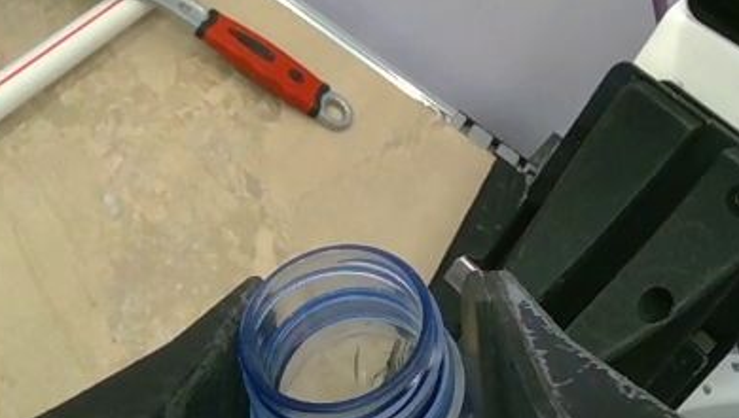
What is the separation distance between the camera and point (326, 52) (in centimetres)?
68.5

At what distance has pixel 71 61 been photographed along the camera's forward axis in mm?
560

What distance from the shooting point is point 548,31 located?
660mm

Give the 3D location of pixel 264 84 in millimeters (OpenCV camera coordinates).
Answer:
(-78, -95, 621)

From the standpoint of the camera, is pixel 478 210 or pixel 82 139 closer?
pixel 82 139

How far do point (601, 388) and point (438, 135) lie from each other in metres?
0.603

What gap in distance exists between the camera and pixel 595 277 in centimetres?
21.1

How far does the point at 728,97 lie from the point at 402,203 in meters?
0.424

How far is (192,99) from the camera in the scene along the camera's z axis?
0.602 metres

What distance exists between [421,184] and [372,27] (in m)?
0.176

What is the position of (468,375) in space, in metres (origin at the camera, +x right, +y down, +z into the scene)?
(0.015, 0.025, 0.126)

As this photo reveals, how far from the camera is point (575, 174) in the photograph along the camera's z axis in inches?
8.41

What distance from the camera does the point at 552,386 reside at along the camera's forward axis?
0.302 feet

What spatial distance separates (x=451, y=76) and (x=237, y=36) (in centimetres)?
21.3

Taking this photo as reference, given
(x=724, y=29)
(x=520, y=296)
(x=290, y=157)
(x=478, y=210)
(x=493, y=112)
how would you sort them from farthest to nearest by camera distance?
(x=493, y=112) → (x=478, y=210) → (x=290, y=157) → (x=724, y=29) → (x=520, y=296)

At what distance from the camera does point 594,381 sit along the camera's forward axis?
0.310 ft

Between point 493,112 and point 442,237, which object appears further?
point 493,112

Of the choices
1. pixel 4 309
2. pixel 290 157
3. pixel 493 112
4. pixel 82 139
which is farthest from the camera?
pixel 493 112

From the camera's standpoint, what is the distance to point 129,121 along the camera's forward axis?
0.572m

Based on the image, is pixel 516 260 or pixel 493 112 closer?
pixel 516 260

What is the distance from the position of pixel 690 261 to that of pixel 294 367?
0.378ft

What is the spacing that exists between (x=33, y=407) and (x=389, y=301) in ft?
1.264

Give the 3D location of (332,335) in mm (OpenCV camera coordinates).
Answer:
(-5, 20, 131)
